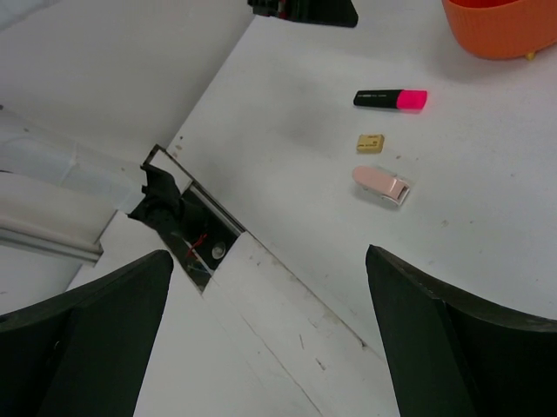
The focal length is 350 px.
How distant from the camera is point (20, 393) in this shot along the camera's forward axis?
0.064 metres

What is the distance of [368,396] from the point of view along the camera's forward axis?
0.364 metres

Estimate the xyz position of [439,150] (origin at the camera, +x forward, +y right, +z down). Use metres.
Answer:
(0.411, 0.191, -0.073)

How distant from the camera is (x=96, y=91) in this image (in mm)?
706

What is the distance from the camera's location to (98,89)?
0.706m

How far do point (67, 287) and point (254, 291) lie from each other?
62.2cm

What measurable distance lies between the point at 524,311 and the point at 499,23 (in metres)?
0.281

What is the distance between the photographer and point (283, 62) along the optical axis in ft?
2.148

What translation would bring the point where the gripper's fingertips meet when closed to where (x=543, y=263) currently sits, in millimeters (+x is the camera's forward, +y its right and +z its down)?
(165, 249, 30)

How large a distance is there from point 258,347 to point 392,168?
300 mm

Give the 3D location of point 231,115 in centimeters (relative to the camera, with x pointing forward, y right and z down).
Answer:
(70.0, -10.0, -19.6)

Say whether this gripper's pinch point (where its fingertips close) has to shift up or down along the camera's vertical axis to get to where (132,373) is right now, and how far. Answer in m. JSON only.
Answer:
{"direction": "down", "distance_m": 0.033}

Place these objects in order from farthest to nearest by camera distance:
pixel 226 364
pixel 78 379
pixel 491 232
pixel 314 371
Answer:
pixel 226 364 > pixel 314 371 > pixel 491 232 > pixel 78 379

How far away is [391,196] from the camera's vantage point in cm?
40.0

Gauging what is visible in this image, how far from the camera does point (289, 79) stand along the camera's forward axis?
0.626 metres

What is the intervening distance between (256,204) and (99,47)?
459mm

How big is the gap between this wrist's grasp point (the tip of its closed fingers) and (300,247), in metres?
0.339

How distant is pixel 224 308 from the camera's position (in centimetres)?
52.9

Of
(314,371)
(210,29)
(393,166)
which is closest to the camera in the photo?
(314,371)

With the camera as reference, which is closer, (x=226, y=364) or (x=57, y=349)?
(x=57, y=349)

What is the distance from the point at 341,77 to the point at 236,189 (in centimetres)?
25.7

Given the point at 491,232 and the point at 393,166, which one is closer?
the point at 491,232

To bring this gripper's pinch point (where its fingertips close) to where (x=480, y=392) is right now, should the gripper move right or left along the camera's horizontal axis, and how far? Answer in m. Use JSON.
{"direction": "right", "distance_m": 0.044}

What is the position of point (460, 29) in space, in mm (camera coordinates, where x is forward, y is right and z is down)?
(380, 202, -204)

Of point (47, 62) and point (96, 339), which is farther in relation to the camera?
point (47, 62)

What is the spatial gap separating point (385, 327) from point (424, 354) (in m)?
0.032

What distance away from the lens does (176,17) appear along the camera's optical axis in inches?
28.51
